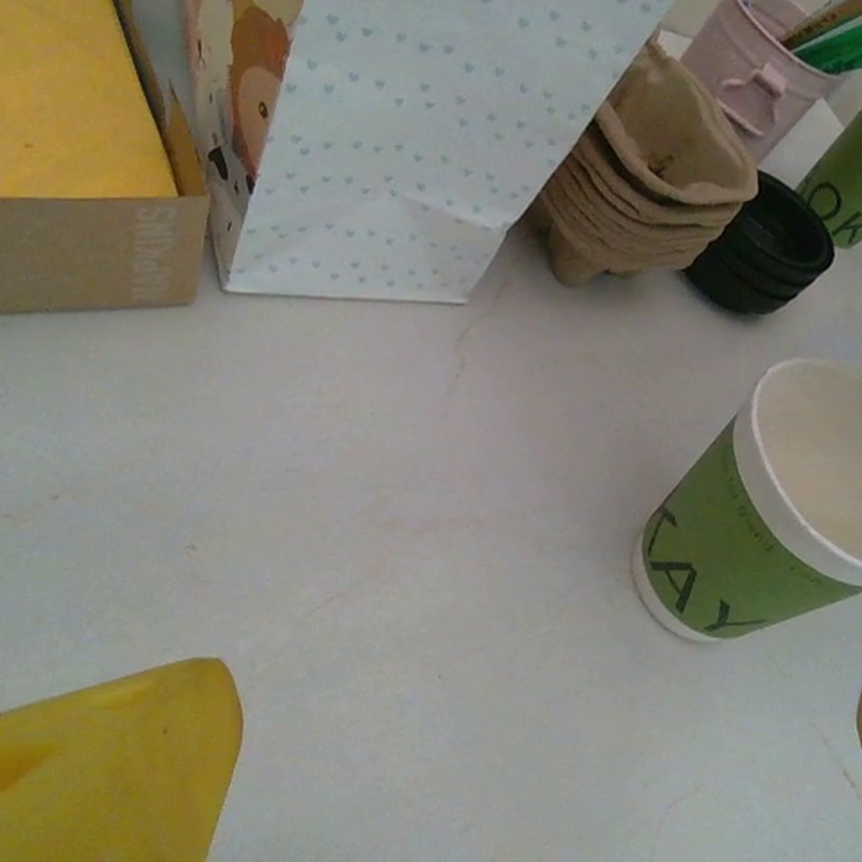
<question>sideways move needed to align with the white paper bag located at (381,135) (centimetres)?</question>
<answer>Probably 5.7 centimetres left.</answer>
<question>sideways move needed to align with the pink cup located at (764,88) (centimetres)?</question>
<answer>Probably 13.5 centimetres right.</answer>
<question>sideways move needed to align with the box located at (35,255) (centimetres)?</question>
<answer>Probably 16.3 centimetres left.</answer>
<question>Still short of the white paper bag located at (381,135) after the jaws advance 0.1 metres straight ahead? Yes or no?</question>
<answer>Yes.</answer>
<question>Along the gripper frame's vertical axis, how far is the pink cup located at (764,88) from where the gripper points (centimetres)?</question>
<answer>You'd move 7.4 centimetres up.</answer>
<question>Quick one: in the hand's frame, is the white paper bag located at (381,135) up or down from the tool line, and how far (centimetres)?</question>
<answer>It's 5.8 centimetres up in the gripper's frame.</answer>
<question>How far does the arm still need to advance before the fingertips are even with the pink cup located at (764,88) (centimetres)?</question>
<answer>Estimated 41.1 centimetres.</answer>
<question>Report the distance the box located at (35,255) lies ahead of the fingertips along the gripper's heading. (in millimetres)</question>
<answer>The box located at (35,255) is 155 millimetres ahead.</answer>
